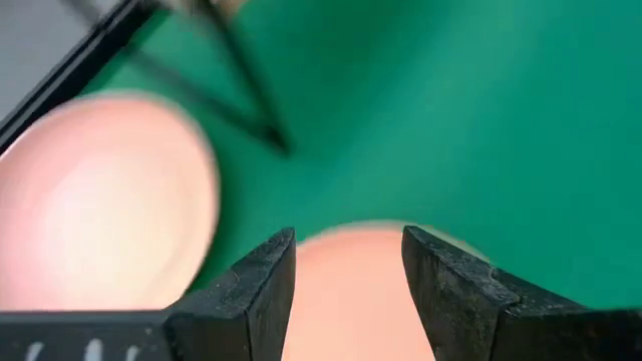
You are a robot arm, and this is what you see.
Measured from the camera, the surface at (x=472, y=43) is 25.3 centimeters away.
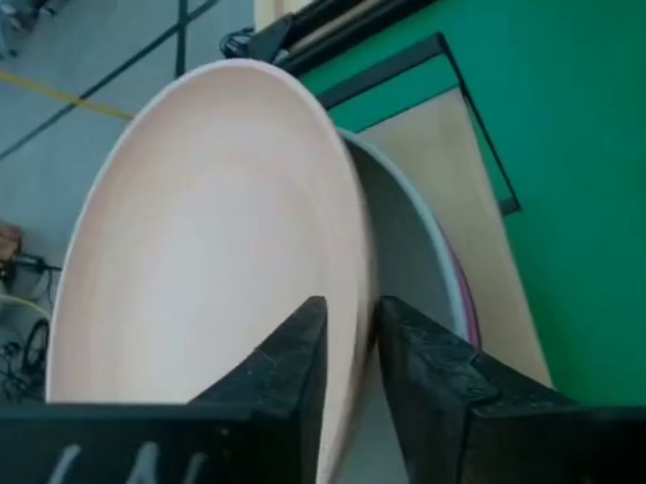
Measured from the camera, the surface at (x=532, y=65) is 31.8 centimeters away.
